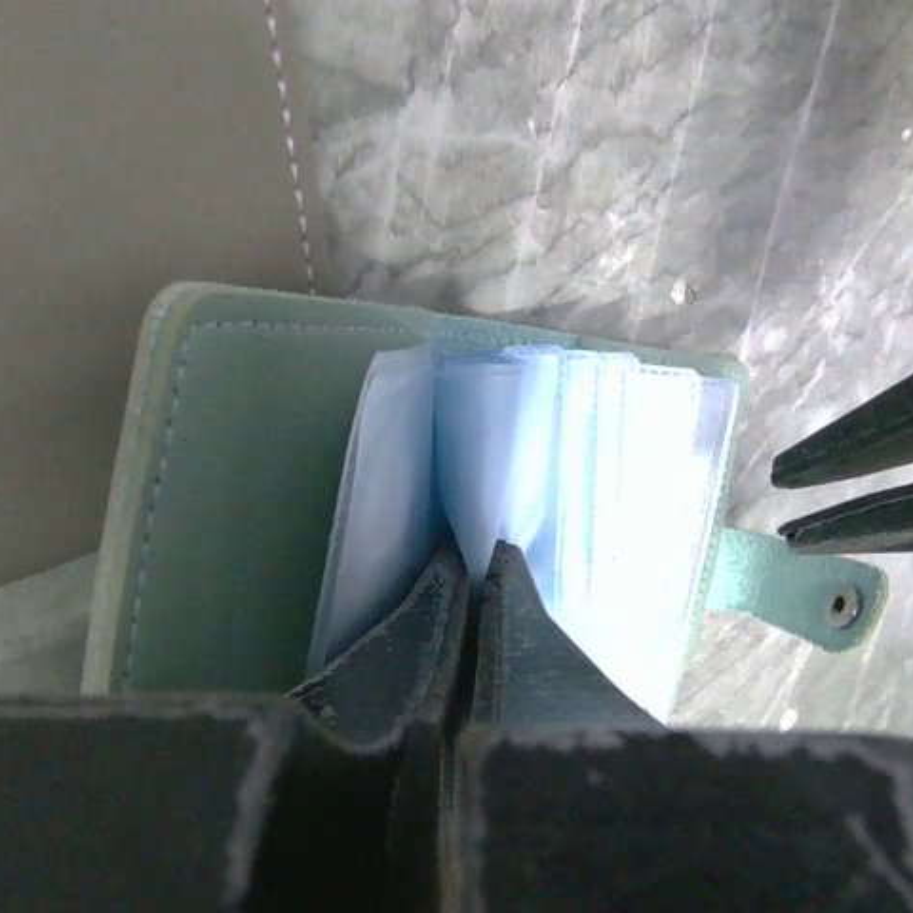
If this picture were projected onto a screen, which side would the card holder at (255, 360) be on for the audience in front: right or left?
left
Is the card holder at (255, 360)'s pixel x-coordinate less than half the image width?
yes
